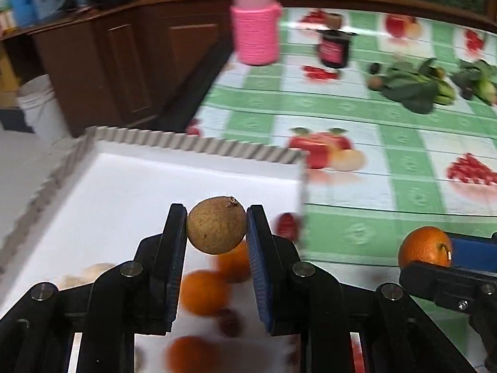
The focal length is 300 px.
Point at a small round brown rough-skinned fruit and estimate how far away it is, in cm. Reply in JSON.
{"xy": [217, 224], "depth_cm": 10.9}
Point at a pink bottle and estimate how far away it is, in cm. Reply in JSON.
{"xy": [256, 21], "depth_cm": 44.6}
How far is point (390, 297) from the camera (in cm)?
6.2
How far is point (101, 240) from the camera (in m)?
0.23
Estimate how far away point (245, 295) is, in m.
0.19
